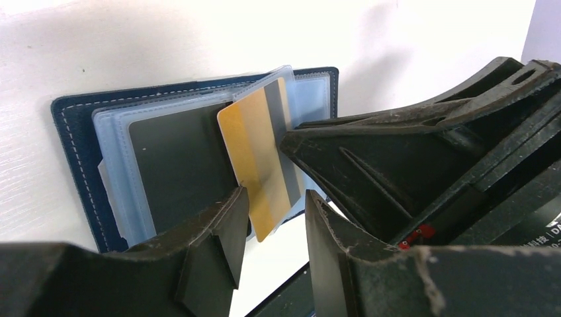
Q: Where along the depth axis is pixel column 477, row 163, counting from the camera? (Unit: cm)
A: Looks like 11.3 centimeters.
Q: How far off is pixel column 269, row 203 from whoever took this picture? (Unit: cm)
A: Looks like 17.8 centimeters.
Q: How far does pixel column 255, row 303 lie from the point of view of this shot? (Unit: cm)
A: 22.2 centimeters from the camera.
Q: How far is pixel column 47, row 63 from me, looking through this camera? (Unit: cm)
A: Estimated at 10.1 centimeters.
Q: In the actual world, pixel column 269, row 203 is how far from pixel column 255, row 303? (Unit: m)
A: Roughly 0.096 meters.
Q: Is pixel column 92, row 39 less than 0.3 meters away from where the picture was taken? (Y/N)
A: Y
